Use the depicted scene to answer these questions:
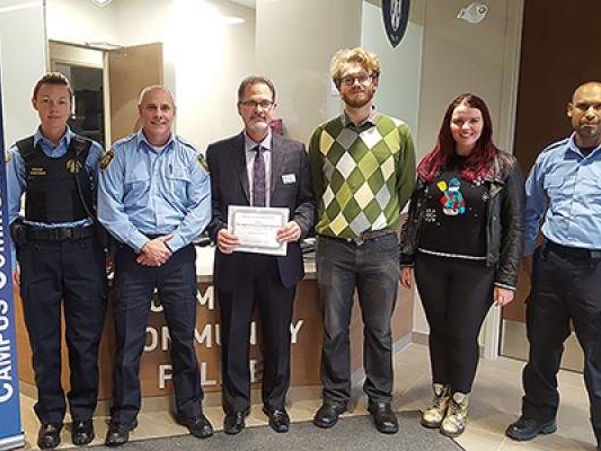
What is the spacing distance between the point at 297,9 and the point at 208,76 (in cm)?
227

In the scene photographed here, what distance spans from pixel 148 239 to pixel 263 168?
572mm

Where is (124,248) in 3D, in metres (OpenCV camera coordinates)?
(-0.73, 0.10, 2.46)

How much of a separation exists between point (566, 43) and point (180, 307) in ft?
8.64

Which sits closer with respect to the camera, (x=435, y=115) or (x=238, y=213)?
(x=238, y=213)

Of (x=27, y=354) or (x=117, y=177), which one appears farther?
(x=27, y=354)

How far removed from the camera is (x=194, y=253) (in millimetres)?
2589

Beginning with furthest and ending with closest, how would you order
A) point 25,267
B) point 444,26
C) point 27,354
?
point 444,26 > point 27,354 > point 25,267

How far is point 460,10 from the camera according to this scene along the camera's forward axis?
362 cm

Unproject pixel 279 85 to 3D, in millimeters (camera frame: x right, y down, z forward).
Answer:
(-127, -830, 3495)

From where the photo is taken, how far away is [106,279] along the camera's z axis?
2549 millimetres

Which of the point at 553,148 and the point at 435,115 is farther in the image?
the point at 435,115

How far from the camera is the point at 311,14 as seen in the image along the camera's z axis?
3.34 m

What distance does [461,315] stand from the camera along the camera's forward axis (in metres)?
2.60

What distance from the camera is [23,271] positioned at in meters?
2.42

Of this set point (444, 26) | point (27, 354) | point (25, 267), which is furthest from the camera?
point (444, 26)

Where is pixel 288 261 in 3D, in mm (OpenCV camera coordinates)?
(-54, 155, 2582)

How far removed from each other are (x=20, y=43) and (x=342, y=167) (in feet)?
8.63

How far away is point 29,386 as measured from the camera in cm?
305

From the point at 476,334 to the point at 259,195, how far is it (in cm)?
115

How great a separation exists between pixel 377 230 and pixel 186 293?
0.87 meters

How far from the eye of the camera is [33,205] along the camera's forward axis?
2.38 m

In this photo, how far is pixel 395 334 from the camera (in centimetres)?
380
